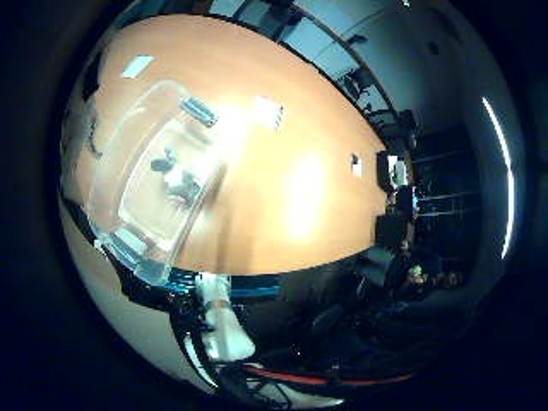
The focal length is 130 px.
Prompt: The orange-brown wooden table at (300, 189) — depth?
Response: Around 61.1 centimetres.

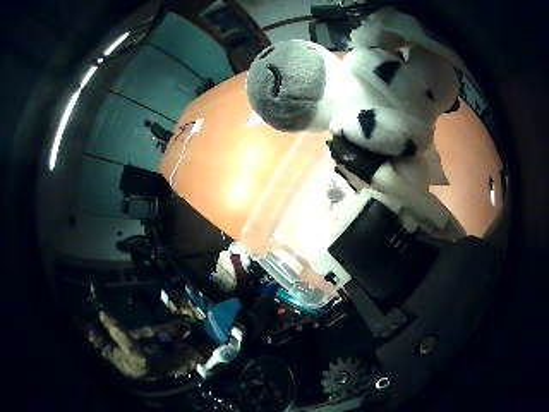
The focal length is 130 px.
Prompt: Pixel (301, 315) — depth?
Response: Around 45.2 centimetres.

